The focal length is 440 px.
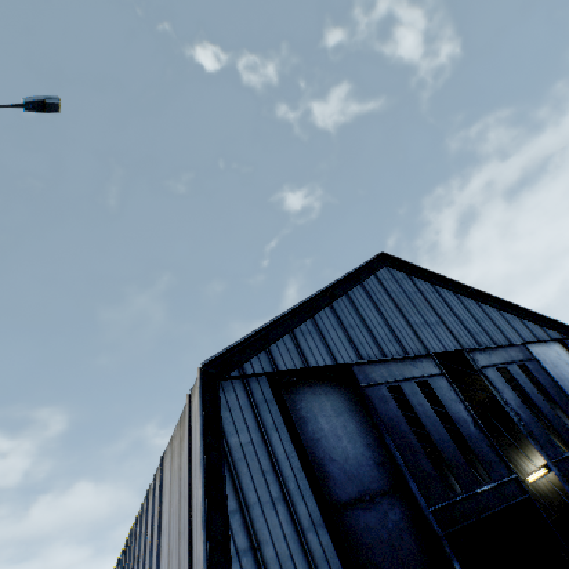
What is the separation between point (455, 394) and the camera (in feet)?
57.1

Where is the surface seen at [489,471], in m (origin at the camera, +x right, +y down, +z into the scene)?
(7.23, 6.64, 15.12)

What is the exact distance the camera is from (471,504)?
13833mm

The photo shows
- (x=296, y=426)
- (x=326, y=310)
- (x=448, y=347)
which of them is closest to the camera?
(x=296, y=426)

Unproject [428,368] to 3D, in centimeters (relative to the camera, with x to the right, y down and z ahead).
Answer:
(603, 356, 1801)

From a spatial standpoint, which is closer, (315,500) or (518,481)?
(315,500)

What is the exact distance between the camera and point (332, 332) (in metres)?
17.6

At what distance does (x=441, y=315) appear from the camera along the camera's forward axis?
2156 centimetres

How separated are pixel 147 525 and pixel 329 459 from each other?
892 centimetres

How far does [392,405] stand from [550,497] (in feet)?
67.6

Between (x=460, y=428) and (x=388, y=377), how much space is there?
3179 mm

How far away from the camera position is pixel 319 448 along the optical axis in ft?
46.2

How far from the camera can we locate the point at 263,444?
1289 centimetres

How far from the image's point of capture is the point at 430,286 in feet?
76.2

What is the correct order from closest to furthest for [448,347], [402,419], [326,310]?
[402,419] → [326,310] → [448,347]

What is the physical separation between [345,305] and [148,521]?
39.0ft

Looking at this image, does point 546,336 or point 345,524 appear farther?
point 546,336

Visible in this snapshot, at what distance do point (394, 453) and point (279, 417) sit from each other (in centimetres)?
400

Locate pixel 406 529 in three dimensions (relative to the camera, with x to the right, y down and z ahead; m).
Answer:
(3.74, 7.47, 13.10)

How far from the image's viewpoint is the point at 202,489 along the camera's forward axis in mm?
10952

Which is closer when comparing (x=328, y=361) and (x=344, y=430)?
(x=344, y=430)

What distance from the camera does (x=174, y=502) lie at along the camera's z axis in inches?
551

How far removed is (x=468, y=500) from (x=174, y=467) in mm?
9680
